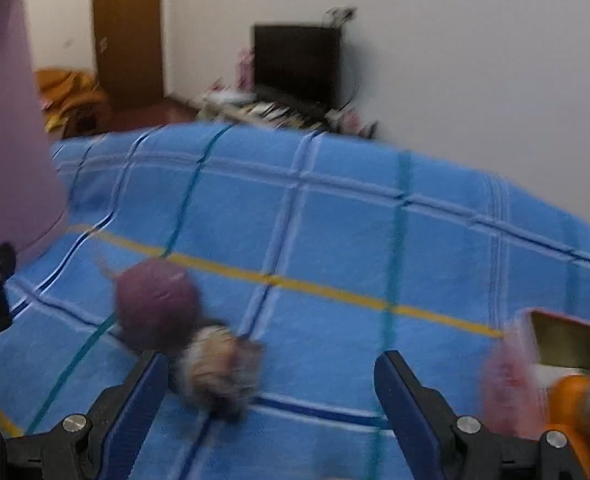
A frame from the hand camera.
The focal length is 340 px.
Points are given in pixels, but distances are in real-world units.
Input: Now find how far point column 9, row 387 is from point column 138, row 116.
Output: Just about 4.058 m.
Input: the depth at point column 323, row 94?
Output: It's roughly 1.587 m from the lens.
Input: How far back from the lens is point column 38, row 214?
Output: Approximately 0.214 m.
